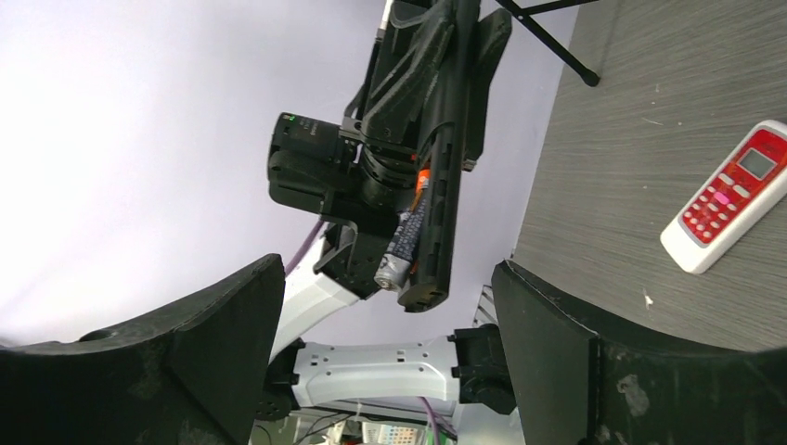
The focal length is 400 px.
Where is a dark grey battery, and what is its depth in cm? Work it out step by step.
Pixel: (394, 268)
Edge pixels: (385, 289), (424, 199)
Span in the image = sqrt((424 - 385)**2 + (289 - 199)**2) = 98 px
Actual span ~ 3.4 cm
Distance from the camera = focal length * actual span / span in the image = 400 * 3.4 / 98 = 13.9 cm
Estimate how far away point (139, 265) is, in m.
0.72
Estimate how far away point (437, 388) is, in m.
0.46
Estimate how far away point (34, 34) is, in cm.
64.9
